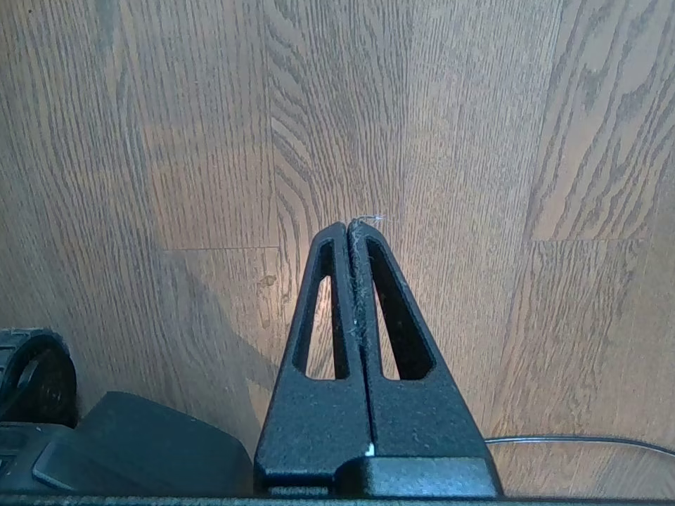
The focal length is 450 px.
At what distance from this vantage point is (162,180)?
17.23 inches

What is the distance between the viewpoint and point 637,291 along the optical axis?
50.2 cm

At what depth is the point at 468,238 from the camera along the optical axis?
0.468 metres

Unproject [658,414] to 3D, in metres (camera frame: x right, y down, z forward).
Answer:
(0.395, 0.200, 0.578)

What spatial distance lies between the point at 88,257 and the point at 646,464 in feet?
2.412

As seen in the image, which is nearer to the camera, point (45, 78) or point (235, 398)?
point (45, 78)

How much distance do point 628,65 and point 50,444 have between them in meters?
0.573

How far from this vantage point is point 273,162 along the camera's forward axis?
43.4 centimetres

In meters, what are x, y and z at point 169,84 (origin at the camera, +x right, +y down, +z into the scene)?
(-0.154, -0.153, 0.402)

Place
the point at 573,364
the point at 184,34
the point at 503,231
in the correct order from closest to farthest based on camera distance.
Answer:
1. the point at 184,34
2. the point at 503,231
3. the point at 573,364

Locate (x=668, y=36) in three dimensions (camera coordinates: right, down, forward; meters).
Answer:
(0.281, -0.185, 0.403)

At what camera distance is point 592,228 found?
0.469 metres

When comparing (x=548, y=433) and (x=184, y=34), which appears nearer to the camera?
(x=184, y=34)

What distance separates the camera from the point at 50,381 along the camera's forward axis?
0.463 meters

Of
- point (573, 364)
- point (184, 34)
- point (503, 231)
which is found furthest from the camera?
point (573, 364)

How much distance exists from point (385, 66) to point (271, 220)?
0.181 metres

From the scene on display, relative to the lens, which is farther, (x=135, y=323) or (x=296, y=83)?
(x=135, y=323)

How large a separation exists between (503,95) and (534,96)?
2.8cm

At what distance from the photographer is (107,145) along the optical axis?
0.422 metres

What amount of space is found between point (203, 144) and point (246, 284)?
0.506 feet

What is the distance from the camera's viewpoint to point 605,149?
0.438 m

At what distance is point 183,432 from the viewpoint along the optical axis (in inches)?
19.36

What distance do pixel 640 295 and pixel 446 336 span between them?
0.692 ft
